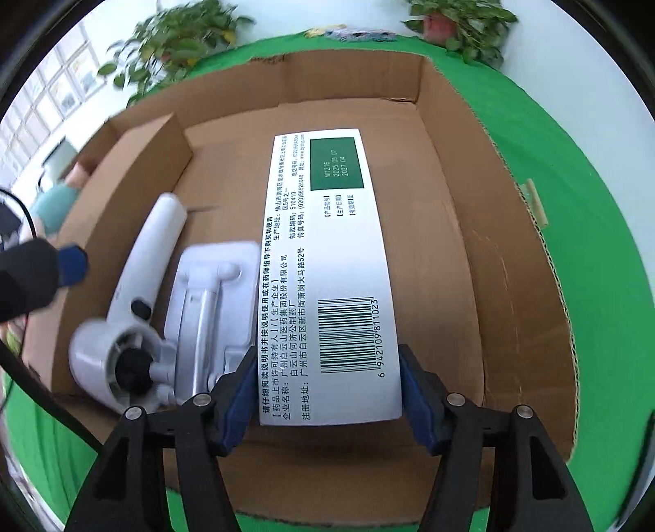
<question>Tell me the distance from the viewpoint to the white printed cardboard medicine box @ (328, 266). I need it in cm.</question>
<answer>About 12.5 cm</answer>
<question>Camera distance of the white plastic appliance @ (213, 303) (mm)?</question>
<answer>About 141 mm</answer>
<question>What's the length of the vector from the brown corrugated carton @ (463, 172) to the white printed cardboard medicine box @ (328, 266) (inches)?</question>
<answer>About 5.2 in</answer>
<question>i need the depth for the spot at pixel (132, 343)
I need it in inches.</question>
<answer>About 4.8 in</answer>
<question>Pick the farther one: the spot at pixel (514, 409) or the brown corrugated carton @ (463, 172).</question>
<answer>The brown corrugated carton @ (463, 172)</answer>
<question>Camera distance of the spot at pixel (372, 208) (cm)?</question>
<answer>About 13.7 cm</answer>
